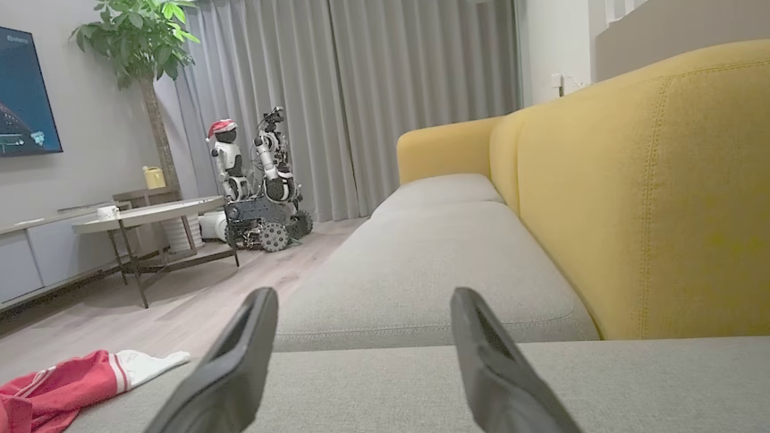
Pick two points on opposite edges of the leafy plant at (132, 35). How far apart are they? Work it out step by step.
Real size ≈ 73.3 cm
Edges: (79, 45), (183, 27)
Size in the image = √((183 - 79)² + (45 - 27)²) = 106 px
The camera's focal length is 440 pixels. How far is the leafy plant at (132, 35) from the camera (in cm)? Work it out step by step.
Distance from the camera = focal length × real size / size in the image = 440 × 73.3 / 106 = 304.3 cm
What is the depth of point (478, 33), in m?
3.421
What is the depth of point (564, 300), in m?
0.701
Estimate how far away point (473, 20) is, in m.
3.408
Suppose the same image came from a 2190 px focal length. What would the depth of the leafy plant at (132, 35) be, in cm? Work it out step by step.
Distance from the camera = focal length × real size / size in the image = 2190 × 73.3 / 106 = 1514.4 cm
